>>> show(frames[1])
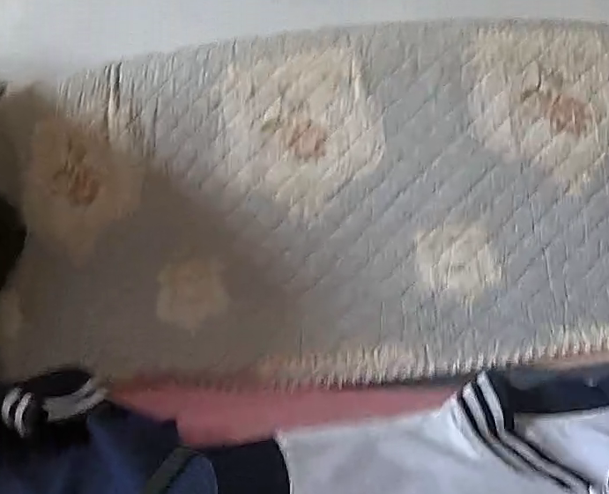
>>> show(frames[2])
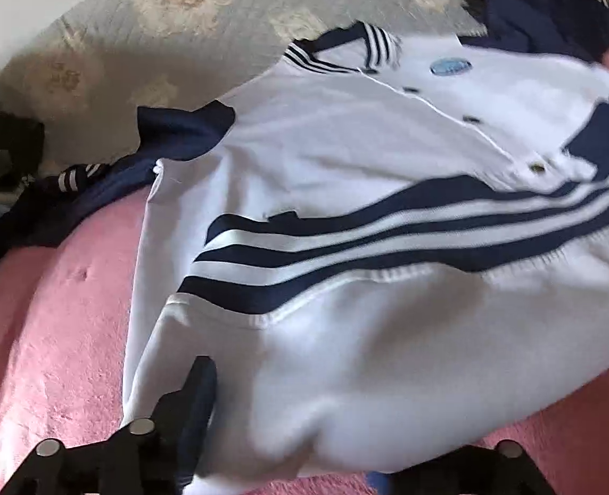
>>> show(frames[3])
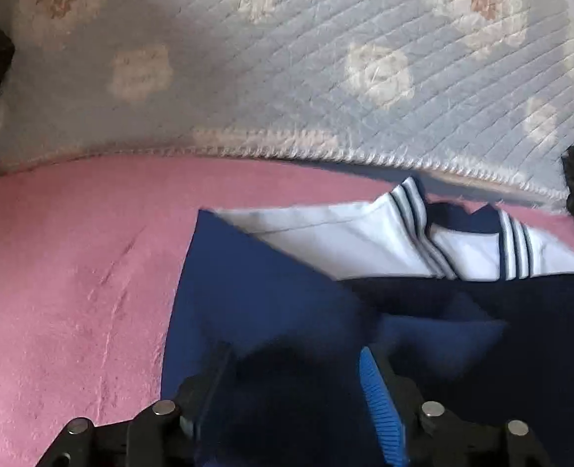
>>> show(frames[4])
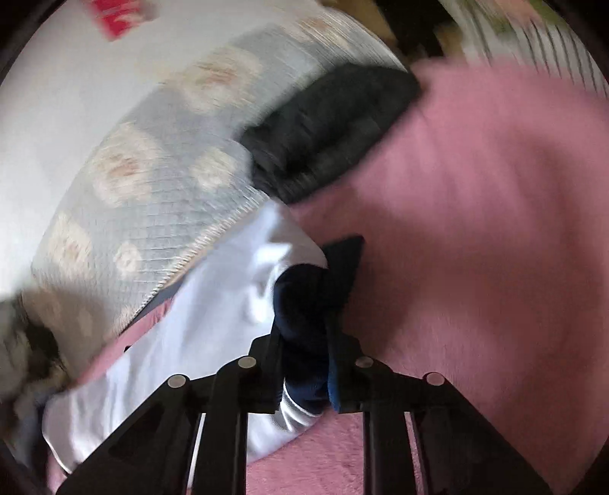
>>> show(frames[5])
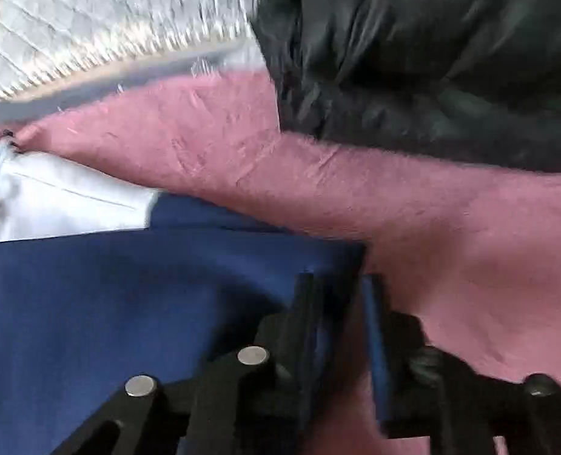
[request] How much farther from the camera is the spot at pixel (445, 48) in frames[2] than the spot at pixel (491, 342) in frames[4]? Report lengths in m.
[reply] 0.380
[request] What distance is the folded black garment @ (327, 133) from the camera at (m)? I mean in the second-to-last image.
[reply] 0.269
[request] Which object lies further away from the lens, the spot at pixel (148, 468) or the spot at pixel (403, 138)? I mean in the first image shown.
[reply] spot at pixel (403, 138)
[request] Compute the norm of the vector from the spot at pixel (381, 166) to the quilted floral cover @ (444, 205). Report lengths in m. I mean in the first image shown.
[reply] 0.082
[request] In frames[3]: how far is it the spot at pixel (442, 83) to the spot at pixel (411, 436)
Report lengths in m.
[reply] 0.407
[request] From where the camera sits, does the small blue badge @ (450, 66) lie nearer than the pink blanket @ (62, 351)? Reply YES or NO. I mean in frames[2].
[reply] NO
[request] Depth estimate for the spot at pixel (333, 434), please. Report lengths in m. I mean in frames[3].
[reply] 0.110
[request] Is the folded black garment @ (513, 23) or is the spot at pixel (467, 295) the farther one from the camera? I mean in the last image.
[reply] spot at pixel (467, 295)
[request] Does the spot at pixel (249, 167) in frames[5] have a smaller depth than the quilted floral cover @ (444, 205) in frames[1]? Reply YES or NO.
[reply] YES
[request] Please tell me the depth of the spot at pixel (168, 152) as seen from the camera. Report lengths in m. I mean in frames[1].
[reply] 0.639
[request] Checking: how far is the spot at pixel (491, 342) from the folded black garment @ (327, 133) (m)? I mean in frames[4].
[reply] 0.281
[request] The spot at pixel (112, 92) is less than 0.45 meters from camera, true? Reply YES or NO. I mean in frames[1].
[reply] NO
